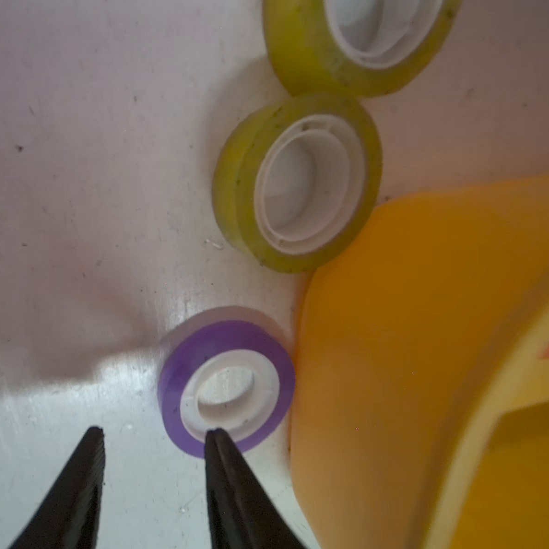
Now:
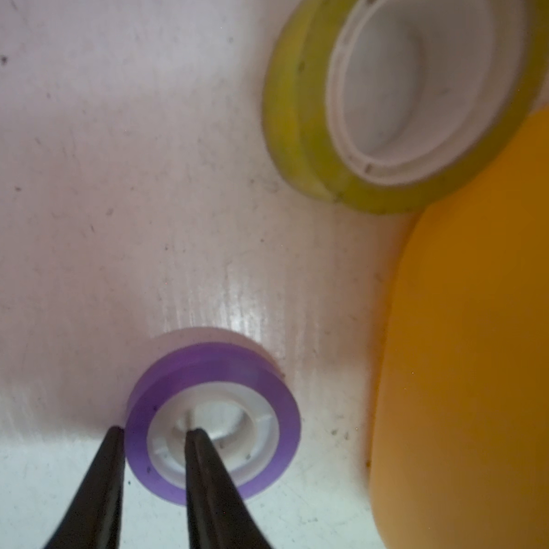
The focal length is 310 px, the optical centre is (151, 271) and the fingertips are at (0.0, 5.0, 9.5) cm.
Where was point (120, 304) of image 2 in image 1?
[103, 334]
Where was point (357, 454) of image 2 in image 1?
[281, 442]
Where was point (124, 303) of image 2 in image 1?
[107, 333]
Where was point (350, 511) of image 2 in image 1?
[278, 488]
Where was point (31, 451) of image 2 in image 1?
[18, 463]
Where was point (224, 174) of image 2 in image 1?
[185, 237]
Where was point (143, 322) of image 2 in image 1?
[121, 347]
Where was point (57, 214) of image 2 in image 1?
[56, 264]
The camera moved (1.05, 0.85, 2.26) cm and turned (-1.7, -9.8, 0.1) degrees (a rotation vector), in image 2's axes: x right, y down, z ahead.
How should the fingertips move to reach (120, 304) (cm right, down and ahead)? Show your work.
Match in image 1: (103, 334)
Lens distortion: small
Without the rotation = (103, 334) rotated by (1.7, 9.8, -0.1) degrees = (157, 324)
Parallax in x = 157 − 120 = 37 px
Pixels from centre = 157 − 151 = 6 px
Depth = (focal length × move right − pixels from centre × move ahead) / parallax = (310 × 1.05 − 6 × 2.26) / 37 = (325.5 − 13.56) / 37 = 311.94 / 37 = 8.4 cm
Right of the camera = (x − centre x) × depth / focal length = (120 − 151) × 8.4 / 310 = -0.8 cm
Down from the camera = (y − centre y) × depth / focal length = (304 − 271) × 8.4 / 310 = 0.9 cm
Offset = (right, down, depth) − fingertips = (-0.8, 0.9, 8.4) − (0.0, 5.0, 9.5) = (-0.8, -4.1, -1.1) cm
Is that point where the fingertips would close? no
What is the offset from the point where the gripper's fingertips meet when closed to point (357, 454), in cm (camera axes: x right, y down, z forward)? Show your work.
Match in image 1: (281, 442)
Lens distortion: small
Without the rotation = (281, 442) rotated by (1.7, 9.8, -0.1) degrees = (346, 445)
Parallax in x = 346 − 357 = -11 px
Pixels from centre = 346 − 151 = 195 px
Depth = (focal length × move right − pixels from centre × move ahead) / parallax = (310 × 1.05 − 195 × 2.26) / (-11) = (325.5 − 440.7) / (-11) = -115.2 / (-11) = 10.5 cm
Right of the camera ≈ 7.0 cm
Down from the camera ≈ 5.8 cm
Offset = (right, down, depth) − fingertips = (7.0, 5.8, 10.5) − (0.0, 5.0, 9.5) = (7.0, 0.8, 1.0) cm
Is that point where the fingertips would close? no
